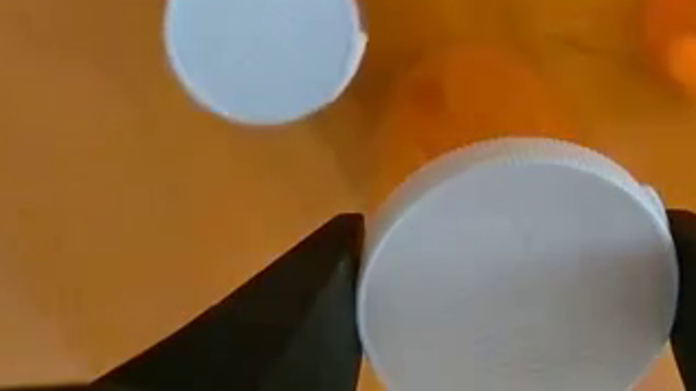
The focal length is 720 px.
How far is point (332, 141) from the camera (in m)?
0.17
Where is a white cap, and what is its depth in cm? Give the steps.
Pixel: (519, 275)
Edges: (361, 287), (677, 287)
Size in the image = 677 - 361 = 316 px
True size ≈ 4.2 cm
Depth = focal length · true size / size in the image = 720 · 4.2 / 316 = 9.6 cm
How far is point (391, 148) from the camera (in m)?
0.17
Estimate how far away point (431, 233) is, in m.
0.09
